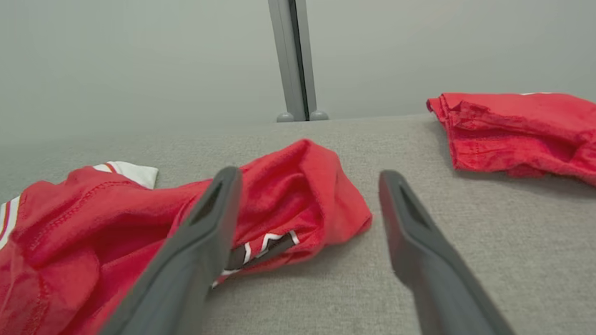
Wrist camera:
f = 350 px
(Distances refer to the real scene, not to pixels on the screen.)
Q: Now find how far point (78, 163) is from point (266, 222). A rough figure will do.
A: 0.30 m.
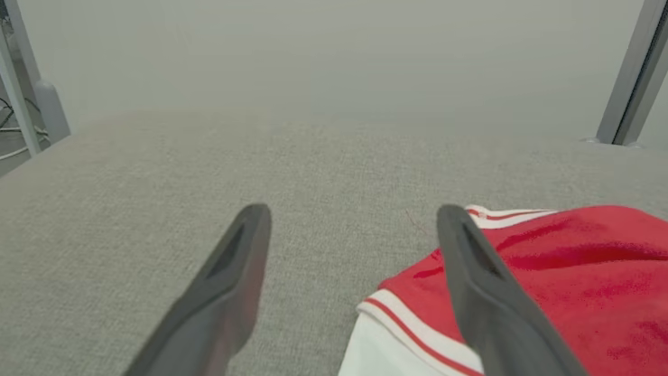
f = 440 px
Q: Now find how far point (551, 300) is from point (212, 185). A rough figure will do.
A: 0.23 m.
